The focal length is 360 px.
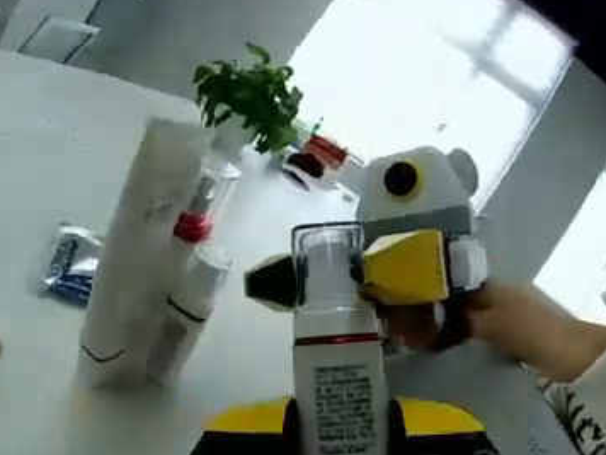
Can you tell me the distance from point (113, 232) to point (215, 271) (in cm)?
7.1

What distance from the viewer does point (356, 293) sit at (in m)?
0.109

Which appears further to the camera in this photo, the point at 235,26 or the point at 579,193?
the point at 235,26

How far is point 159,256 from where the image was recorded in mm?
198

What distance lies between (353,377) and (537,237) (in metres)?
2.696

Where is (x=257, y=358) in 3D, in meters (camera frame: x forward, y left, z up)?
(0.345, 0.048, -0.131)

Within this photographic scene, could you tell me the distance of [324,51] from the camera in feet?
7.923

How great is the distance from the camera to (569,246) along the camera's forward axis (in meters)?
2.141

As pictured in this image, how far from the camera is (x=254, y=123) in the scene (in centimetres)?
104.3

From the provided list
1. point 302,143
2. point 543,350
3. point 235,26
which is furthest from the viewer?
point 235,26

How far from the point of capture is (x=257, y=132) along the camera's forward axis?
1.106m

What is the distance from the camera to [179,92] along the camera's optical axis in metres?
2.619

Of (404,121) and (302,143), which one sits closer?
(302,143)

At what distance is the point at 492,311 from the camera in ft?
0.724

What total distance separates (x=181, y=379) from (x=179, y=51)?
2.906 m

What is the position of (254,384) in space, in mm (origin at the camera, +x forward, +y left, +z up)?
(306, 47, -142)

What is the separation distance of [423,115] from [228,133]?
5.744ft

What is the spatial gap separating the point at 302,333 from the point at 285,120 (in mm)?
1030

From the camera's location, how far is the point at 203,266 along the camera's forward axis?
211 millimetres

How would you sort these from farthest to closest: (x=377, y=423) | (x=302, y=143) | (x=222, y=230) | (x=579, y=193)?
(x=579, y=193)
(x=302, y=143)
(x=222, y=230)
(x=377, y=423)

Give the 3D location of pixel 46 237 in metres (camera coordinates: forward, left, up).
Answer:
(0.298, 0.263, -0.008)

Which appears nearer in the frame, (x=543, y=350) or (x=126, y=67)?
(x=543, y=350)

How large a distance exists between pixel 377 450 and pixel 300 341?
0.041 metres
